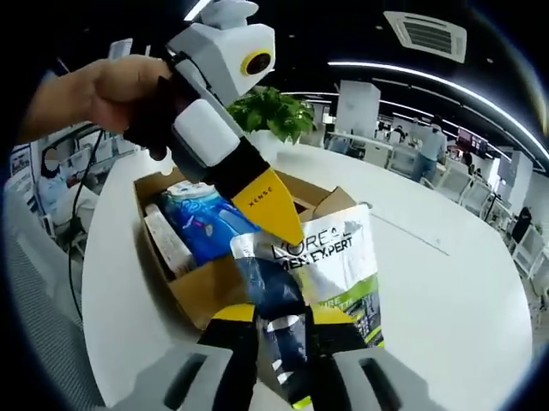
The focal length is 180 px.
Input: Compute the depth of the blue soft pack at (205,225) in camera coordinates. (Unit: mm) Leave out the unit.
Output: 213
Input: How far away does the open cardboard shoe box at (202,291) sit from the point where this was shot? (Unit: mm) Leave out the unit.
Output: 114
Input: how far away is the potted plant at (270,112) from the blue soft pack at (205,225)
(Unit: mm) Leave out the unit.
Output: 517
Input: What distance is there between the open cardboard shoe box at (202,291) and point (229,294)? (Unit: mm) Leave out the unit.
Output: 26
